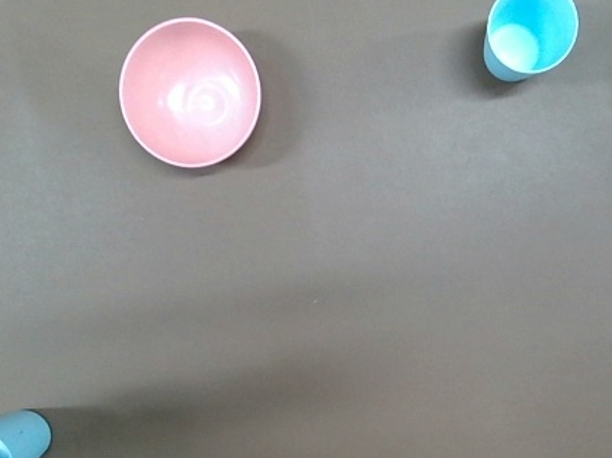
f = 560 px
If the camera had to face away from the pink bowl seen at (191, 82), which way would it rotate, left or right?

right

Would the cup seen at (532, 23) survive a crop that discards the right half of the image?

no

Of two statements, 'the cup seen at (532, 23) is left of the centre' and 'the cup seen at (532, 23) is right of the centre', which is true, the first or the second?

the second

